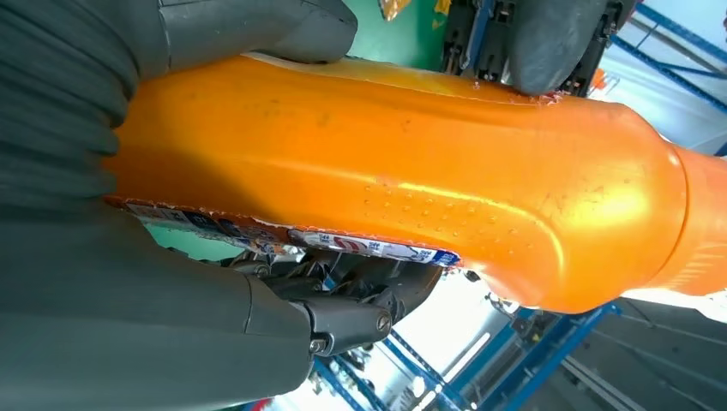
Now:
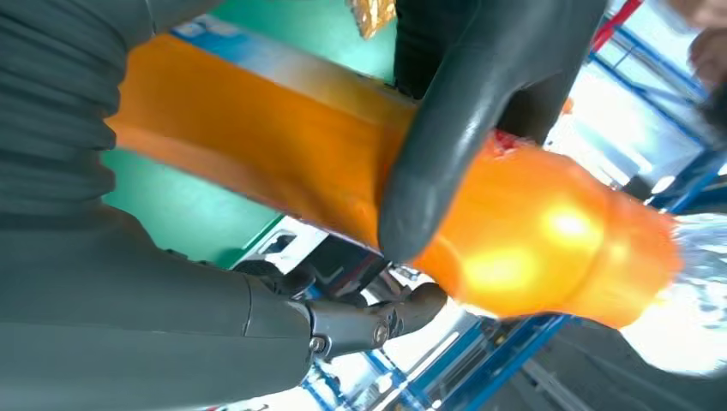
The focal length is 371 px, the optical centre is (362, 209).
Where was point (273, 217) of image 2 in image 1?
hidden
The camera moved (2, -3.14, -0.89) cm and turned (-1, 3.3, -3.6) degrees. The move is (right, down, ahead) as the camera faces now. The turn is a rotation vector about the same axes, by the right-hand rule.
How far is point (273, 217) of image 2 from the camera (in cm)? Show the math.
Same point in image 1: hidden, so can't triangulate
Depth ≈ 83.9 cm
